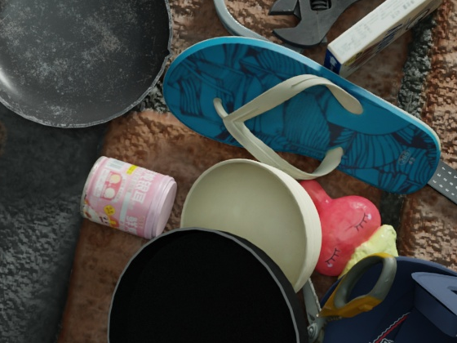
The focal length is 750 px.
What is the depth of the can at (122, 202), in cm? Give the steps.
Edges: (84, 183), (171, 211)
Actual span across the line of sight ≈ 9.1 cm
Span in the image = √((171 − 84)² + (211 − 183)²) = 91 px
Depth = focal length × actual span / span in the image = 750 × 9.1 / 91 = 75.0 cm
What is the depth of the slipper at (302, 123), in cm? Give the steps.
Edges: (167, 69), (440, 149)
Actual span across the line of sight ≈ 28.7 cm
Span in the image = √((440 − 167)² + (149 − 69)²) = 284 px
Depth = focal length × actual span / span in the image = 750 × 28.7 / 284 = 75.8 cm
